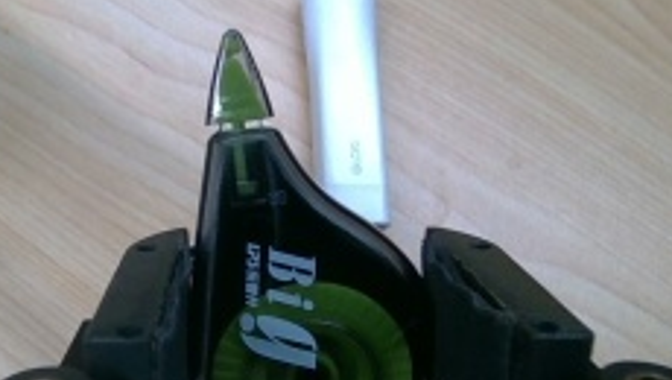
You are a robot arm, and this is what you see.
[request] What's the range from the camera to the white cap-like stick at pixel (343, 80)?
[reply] It's 19.9 centimetres away.
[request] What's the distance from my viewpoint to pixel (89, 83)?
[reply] 20.6 centimetres or so.
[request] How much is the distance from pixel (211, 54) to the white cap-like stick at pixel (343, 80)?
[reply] Close to 5.0 centimetres.
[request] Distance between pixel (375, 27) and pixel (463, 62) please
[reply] Roughly 4.0 centimetres in a straight line.
